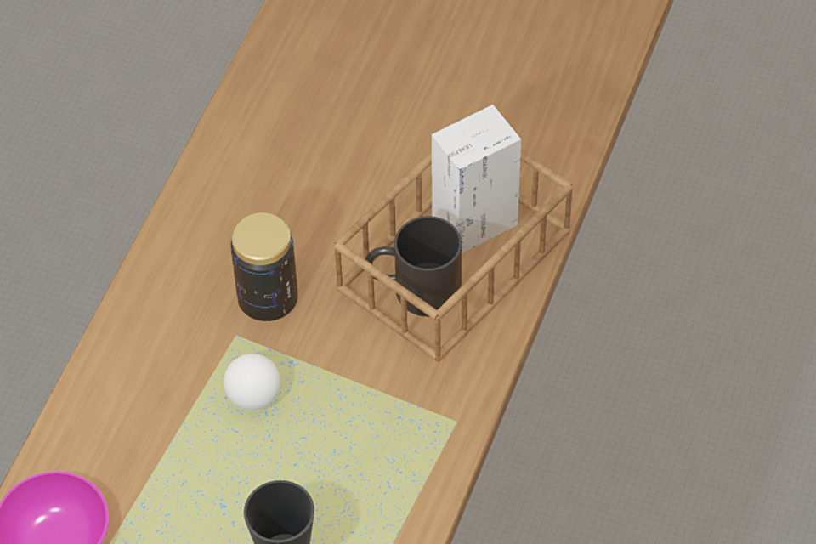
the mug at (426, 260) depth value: 9 feet.
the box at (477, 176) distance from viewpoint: 9 feet.
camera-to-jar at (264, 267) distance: 9 feet.
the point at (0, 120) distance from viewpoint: 13 feet.
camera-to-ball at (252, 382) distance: 9 feet.
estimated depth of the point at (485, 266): 9 feet.
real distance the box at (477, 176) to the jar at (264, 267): 1 foot.
